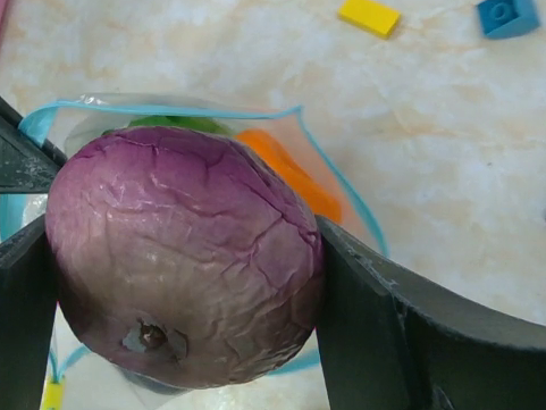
<question>From the camera's view, which side of the gripper is the yellow brick at pixel (362, 11) on, right or left?</question>
<answer>right</answer>
<question>If a robot used the blue block at pixel (506, 11)'s position as its estimate of where the yellow brick at pixel (362, 11) is, which way would that estimate be off in the image, left or right?</question>
<answer>right</answer>
<question>If you counted objects on each side of the photo's vertical midline, which side's count, left or right, would leave out the blue block at pixel (506, 11)?</question>
<answer>left</answer>
